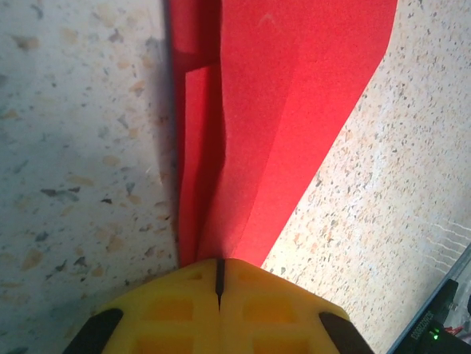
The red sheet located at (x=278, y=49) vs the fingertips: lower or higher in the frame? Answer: Higher.
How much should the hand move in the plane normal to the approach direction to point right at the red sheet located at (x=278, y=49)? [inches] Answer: 0.6in to the right and 2.4in up.
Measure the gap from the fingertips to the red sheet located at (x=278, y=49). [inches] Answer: 2.6in.
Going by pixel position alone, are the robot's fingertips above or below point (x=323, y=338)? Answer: Above.
